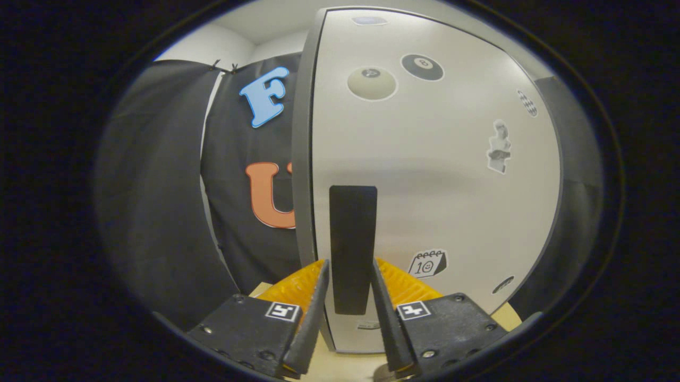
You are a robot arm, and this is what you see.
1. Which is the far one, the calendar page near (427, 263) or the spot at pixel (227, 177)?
the spot at pixel (227, 177)
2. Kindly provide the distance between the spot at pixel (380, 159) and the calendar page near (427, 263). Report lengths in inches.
5.4 inches
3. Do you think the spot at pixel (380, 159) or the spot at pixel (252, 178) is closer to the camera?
the spot at pixel (380, 159)
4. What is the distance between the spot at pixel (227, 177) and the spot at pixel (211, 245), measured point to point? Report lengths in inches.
15.1 inches
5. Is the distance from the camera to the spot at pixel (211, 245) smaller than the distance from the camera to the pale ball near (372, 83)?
no
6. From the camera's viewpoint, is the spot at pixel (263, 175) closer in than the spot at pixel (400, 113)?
no
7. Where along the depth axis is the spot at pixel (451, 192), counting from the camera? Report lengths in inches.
5.6 inches
